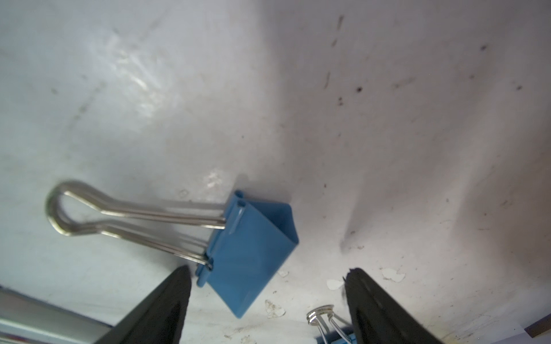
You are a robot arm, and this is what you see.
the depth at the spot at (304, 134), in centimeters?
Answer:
6.6
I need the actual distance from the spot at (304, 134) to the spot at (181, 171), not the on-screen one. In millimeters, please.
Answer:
43
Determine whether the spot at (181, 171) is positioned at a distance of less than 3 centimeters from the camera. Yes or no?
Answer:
No.
